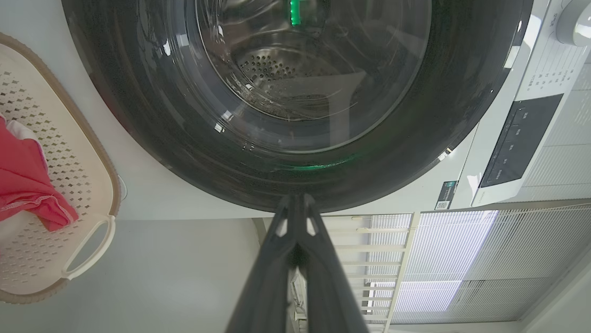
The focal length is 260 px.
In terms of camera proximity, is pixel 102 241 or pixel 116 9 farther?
pixel 102 241

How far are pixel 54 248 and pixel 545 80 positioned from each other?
0.827 m

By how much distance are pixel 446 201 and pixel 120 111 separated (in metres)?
0.494

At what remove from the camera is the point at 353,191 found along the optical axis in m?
0.397

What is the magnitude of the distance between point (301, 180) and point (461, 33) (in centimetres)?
27.2

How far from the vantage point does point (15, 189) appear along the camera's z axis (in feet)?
1.030

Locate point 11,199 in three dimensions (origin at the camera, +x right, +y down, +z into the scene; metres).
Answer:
(-0.363, 0.042, 0.312)

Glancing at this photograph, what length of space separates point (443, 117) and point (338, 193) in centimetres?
17.7

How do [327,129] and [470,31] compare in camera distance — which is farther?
[327,129]

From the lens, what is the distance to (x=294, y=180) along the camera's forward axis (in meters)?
0.411

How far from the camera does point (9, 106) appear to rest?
0.340m

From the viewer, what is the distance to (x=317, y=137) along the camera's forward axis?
40.7 centimetres

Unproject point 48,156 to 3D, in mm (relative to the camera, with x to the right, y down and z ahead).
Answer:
(-381, -16, 386)

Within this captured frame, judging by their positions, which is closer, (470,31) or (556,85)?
(470,31)

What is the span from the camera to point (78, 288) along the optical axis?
52.4 cm

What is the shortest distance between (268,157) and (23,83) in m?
0.343

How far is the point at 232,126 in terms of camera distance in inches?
16.15

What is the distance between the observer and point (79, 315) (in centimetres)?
52.4

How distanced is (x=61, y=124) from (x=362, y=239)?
4.842 feet

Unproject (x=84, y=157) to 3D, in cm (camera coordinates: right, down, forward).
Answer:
(-33.3, -1.4, 40.1)

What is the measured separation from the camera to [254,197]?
0.402 m
